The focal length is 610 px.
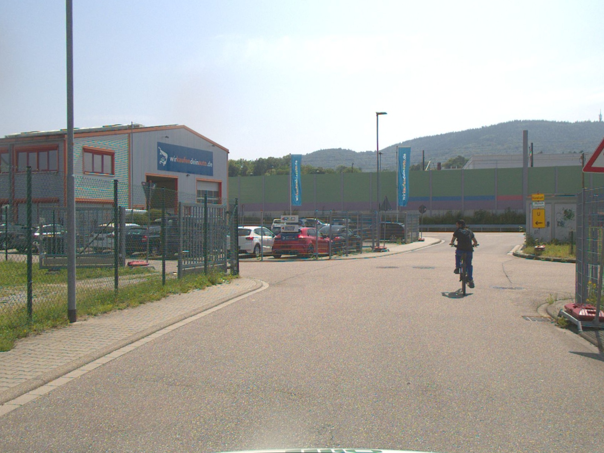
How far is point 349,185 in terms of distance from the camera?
77479 millimetres

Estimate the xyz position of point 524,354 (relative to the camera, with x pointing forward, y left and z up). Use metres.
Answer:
(7.37, -2.68, -1.47)

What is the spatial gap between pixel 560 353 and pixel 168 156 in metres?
43.5

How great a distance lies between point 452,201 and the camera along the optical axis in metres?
72.4

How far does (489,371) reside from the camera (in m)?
6.46

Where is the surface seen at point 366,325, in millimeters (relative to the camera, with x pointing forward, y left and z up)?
(9191, -977, -1418)

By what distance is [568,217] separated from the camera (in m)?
35.5

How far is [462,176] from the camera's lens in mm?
71855

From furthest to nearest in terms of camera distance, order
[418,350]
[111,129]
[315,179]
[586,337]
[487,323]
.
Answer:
[315,179], [111,129], [487,323], [586,337], [418,350]

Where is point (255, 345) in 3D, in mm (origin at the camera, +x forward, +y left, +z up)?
(7631, 587, -1415)

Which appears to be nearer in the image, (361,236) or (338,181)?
(361,236)

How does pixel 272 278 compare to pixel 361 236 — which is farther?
pixel 361 236

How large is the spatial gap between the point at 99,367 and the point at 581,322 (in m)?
6.98

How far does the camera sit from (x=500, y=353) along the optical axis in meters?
7.42

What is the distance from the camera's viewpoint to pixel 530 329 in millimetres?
9163

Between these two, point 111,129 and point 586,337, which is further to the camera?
point 111,129

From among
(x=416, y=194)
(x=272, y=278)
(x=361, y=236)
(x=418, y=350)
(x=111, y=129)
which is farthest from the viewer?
(x=416, y=194)

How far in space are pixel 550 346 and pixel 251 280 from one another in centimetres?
916

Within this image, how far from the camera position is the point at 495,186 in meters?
70.4

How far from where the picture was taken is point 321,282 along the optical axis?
1546cm

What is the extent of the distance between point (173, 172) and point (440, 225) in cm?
3383

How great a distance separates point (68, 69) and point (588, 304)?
8.55 m

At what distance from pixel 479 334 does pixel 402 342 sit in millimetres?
1453
